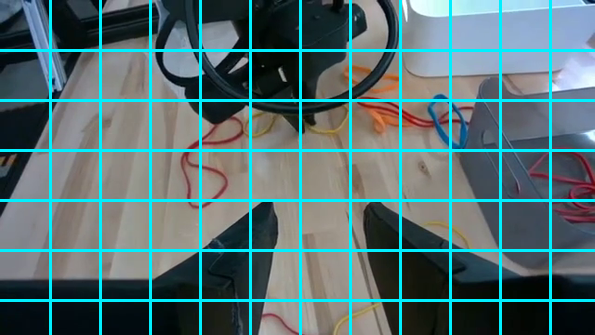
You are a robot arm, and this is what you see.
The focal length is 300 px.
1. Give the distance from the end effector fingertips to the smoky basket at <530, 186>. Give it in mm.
Distance from the fingertips to the smoky basket at <530, 186>: 158 mm.
